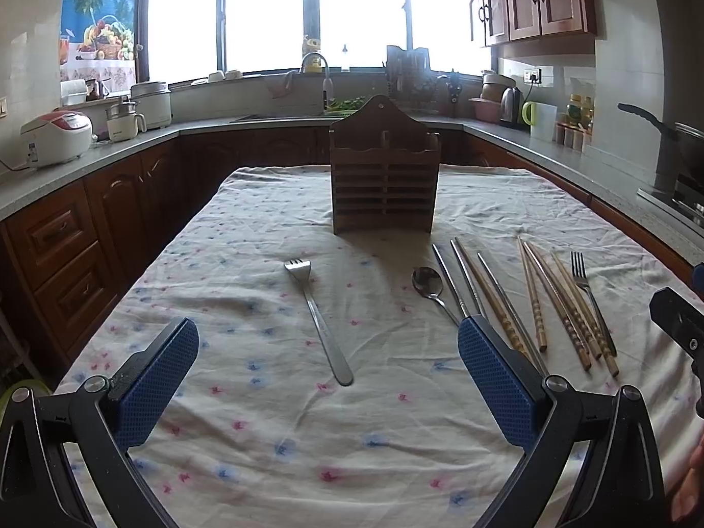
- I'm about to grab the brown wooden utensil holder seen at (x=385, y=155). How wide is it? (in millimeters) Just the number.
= 143
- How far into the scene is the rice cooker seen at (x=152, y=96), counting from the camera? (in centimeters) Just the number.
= 154
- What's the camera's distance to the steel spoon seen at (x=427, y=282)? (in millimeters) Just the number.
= 305
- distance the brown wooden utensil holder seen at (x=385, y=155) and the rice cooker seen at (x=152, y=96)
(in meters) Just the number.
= 1.74
